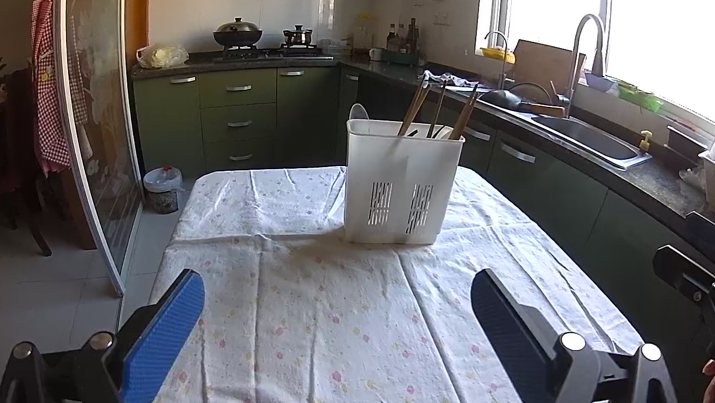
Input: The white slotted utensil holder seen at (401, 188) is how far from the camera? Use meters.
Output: 0.400 m
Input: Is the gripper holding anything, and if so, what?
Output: Nothing, it's empty.
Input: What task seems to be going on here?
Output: The gripper seems to be about to handle the utensils or their container in a kitchen.
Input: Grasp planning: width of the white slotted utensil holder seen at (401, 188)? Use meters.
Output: 0.136 m
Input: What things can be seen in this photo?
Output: A white container of utensils, a cloth-covered table, green cabinets, a stove with pots, a sink with a faucet, a window, a glass door and a bin.
